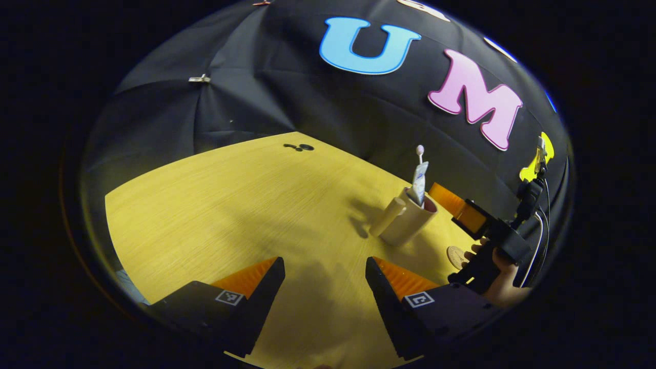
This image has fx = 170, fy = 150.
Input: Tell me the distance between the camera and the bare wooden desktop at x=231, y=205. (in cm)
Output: About 22.9 cm.
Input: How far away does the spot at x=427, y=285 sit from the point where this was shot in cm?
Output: About 7.9 cm.
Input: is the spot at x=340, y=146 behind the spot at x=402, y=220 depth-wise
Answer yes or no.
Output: Yes.
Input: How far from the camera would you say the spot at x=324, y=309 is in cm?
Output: About 14.1 cm.
